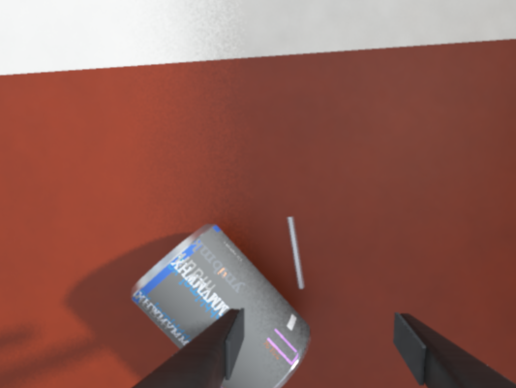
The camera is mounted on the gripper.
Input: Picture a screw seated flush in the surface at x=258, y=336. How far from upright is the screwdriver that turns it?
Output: 32°.
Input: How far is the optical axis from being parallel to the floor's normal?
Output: 8°.
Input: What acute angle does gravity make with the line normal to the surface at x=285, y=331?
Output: 56°.
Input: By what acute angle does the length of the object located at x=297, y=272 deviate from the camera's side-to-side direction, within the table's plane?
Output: 81°.
